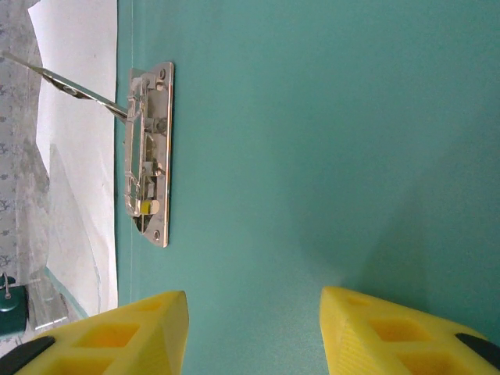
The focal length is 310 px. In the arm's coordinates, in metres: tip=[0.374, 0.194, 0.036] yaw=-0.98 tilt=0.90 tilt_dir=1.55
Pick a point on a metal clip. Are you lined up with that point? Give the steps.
Metal clip: pixel (146, 117)
Where the gripper would land if it went straight down: (293, 289)
Offset right in the picture: about -0.086 m
Offset up in the picture: about 0.076 m
Picture right, in the arm's axes = (cos(yaw), sin(yaw)) = (cos(-0.98), sin(-0.98)) = (0.557, -0.830)
Picture up, in the arm's axes = (-sin(yaw), cos(yaw)) = (0.830, 0.557)
Move = offset right * picture right + offset up * picture up = -0.086 * (0.557, -0.830) + 0.076 * (0.830, 0.557) = (0.015, 0.114) m
New position = tip + move = (0.374, 0.194) + (0.015, 0.114) = (0.389, 0.308) m
Length of the move = sqrt(0.015^2 + 0.114^2) = 0.115 m
Lined up (within 0.02 m)? 0.115 >= 0.02, so no
